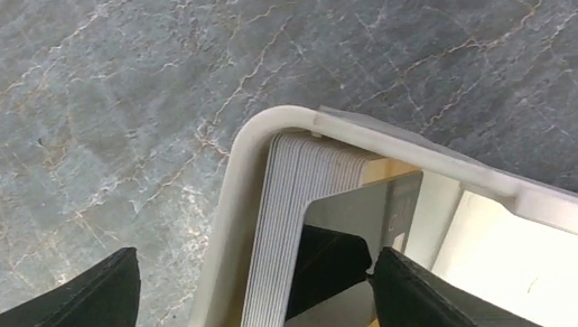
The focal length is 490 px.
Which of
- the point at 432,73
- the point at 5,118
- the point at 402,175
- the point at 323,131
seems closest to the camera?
the point at 323,131

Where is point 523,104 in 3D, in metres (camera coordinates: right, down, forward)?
(0.079, -0.020, 0.170)

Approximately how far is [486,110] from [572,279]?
67 millimetres

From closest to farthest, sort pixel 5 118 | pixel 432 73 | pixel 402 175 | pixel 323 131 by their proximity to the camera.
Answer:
1. pixel 323 131
2. pixel 402 175
3. pixel 432 73
4. pixel 5 118

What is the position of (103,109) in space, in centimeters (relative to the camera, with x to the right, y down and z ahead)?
(-7.7, -2.2, 19.8)

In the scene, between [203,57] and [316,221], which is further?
[203,57]

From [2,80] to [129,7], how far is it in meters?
0.07

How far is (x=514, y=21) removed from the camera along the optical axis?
167mm

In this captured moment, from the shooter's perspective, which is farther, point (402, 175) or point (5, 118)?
point (5, 118)

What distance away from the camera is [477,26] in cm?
16.9

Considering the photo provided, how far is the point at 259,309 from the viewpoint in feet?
0.44

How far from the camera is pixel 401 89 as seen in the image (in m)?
0.18

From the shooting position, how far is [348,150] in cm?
12.4

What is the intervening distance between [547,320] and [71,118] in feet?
0.66

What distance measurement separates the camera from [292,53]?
0.594 ft

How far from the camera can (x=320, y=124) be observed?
0.403 ft

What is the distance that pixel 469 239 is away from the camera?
176 millimetres

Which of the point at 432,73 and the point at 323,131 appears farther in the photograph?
the point at 432,73

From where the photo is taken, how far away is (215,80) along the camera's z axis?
188mm

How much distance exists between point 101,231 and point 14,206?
0.04 m

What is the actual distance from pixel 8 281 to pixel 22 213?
0.122 feet

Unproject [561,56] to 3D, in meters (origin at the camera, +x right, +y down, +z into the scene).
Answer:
(0.089, -0.035, 0.166)
